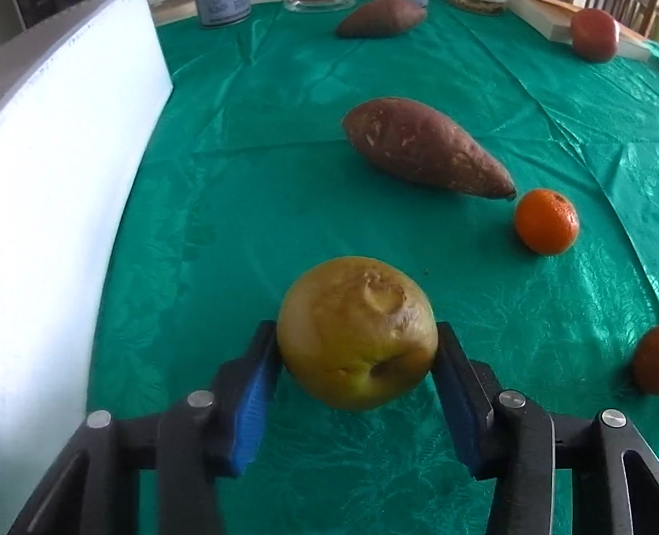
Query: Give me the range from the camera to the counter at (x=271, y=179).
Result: Roughly 18.8 cm from the viewpoint.
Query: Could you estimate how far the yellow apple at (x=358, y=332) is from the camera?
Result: It's 9.7 cm away.
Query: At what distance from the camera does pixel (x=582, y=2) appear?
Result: 134.3 cm, roughly.
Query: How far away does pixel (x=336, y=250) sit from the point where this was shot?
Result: Its depth is about 16.2 cm.
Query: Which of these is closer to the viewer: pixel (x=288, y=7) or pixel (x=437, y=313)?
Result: Looks like pixel (x=437, y=313).
